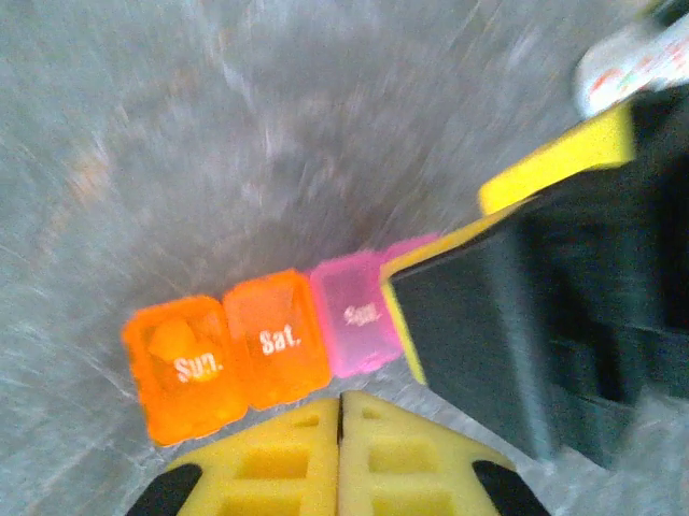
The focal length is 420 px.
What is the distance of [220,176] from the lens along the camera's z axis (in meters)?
0.153

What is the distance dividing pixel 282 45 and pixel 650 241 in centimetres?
14.6

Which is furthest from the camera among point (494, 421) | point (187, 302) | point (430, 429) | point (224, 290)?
point (224, 290)

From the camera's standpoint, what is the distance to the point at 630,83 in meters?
0.204

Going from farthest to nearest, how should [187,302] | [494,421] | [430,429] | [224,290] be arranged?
[224,290] → [187,302] → [494,421] → [430,429]

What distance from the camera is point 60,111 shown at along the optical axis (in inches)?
5.32

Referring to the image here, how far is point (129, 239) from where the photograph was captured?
0.141 metres

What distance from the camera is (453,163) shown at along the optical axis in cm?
19.3

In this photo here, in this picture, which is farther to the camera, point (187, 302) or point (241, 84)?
point (241, 84)

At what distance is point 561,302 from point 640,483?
21.7cm

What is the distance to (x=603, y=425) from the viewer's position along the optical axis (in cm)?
8.7

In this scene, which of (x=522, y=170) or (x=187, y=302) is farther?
(x=522, y=170)

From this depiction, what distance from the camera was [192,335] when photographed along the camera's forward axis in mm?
125

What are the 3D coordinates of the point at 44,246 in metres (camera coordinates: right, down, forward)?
(-0.092, -0.004, 0.132)

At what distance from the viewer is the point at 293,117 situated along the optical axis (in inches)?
6.50

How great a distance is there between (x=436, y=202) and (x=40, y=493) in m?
0.176

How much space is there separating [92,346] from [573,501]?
229 millimetres

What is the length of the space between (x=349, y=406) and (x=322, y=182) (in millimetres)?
106

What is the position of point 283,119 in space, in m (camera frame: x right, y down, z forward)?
(-0.021, -0.054, 0.163)

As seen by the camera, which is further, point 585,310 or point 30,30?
point 30,30

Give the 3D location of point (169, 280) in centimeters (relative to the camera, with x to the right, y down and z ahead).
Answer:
(-5.8, 0.7, 14.5)

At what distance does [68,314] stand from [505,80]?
0.212 metres

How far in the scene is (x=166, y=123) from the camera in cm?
14.7
